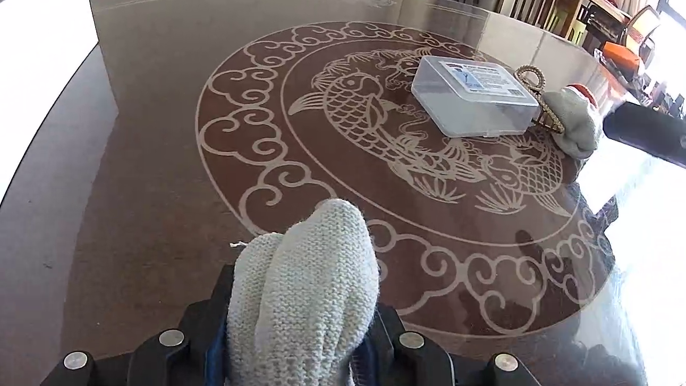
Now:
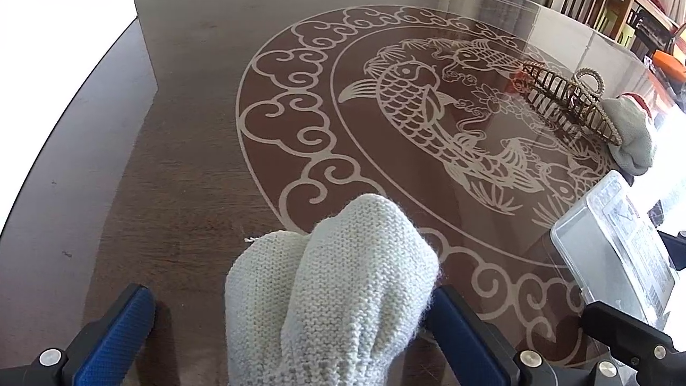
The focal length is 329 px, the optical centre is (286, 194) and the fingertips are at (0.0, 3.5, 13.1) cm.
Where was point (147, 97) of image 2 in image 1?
[110, 118]
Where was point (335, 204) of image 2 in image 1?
[292, 206]
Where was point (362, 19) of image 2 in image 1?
[310, 37]
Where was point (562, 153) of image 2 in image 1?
[504, 145]
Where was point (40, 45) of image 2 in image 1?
[11, 73]
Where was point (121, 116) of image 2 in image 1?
[88, 136]
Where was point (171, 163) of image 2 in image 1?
[137, 177]
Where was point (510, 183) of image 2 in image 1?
[452, 175]
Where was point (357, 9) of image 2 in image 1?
[305, 28]
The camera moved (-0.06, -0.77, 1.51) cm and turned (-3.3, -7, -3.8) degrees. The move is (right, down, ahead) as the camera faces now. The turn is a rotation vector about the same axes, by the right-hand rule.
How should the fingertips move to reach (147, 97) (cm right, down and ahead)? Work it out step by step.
Same point in image 1: (110, 118)
Lens distortion: too large to triangulate
Depth ≈ 19.2 cm
Right of the camera ≈ -9.0 cm
Down from the camera ≈ -6.3 cm
Offset = (right, down, depth) - fingertips = (-9.0, -6.3, 19.2) - (0.0, 3.5, 13.1) = (-9.0, -9.8, 6.1) cm
If I closed now, would that point be between the fingertips? no
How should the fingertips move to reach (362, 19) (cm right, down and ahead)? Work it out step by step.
Same point in image 1: (310, 37)
Lens distortion: too large to triangulate
Depth ≈ 25.5 cm
Right of the camera ≈ 6.7 cm
Down from the camera ≈ -15.4 cm
Offset = (right, down, depth) - fingertips = (6.7, -15.4, 25.5) - (0.0, 3.5, 13.1) = (6.7, -18.9, 12.4) cm
If I closed now, would that point be between the fingertips? no
